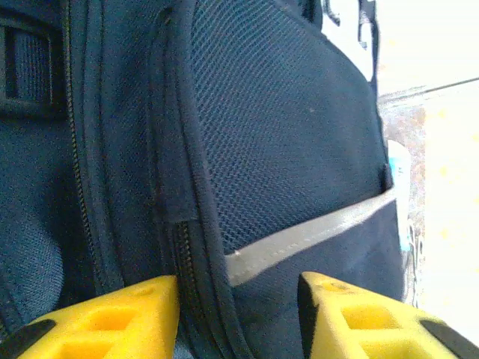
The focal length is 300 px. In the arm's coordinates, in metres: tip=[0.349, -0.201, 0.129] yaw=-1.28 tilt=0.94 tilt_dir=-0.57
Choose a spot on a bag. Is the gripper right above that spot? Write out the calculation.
Bag: pixel (228, 164)
Going straight down, the gripper lands at: (239, 289)
Error right in the picture ≈ -0.004 m
Error up in the picture ≈ 0.040 m
Picture right, in the arm's axes = (cos(yaw), sin(yaw)) = (cos(-1.28), sin(-1.28)) = (0.287, -0.958)
Picture up, in the arm's axes = (-sin(yaw), cos(yaw)) = (0.958, 0.287)
Move = error right × picture right + error up × picture up = -0.004 × (0.287, -0.958) + 0.040 × (0.958, 0.287) = (0.037, 0.015) m
Goal = tip + move = (0.349, -0.201) + (0.037, 0.015) = (0.386, -0.186) m
Distance to move = √(0.037² + 0.015²) = 0.040 m
Lined up (within 0.02 m)? 0.040 ≥ 0.02, so no
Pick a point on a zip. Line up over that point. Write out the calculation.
Zip: pixel (67, 46)
Going straight down, the gripper lands at: (239, 289)
Error right in the picture ≈ -0.045 m
Error up in the picture ≈ 0.076 m
Picture right, in the arm's axes = (cos(yaw), sin(yaw)) = (cos(-1.28), sin(-1.28)) = (0.287, -0.958)
Picture up, in the arm's axes = (-sin(yaw), cos(yaw)) = (0.958, 0.287)
Move = error right × picture right + error up × picture up = -0.045 × (0.287, -0.958) + 0.076 × (0.958, 0.287) = (0.060, 0.065) m
Goal = tip + move = (0.349, -0.201) + (0.060, 0.065) = (0.409, -0.136) m
Distance to move = √(0.060² + 0.065²) = 0.088 m
Lined up to begin with (within 0.02 m)? 0.088 ≥ 0.02, so no
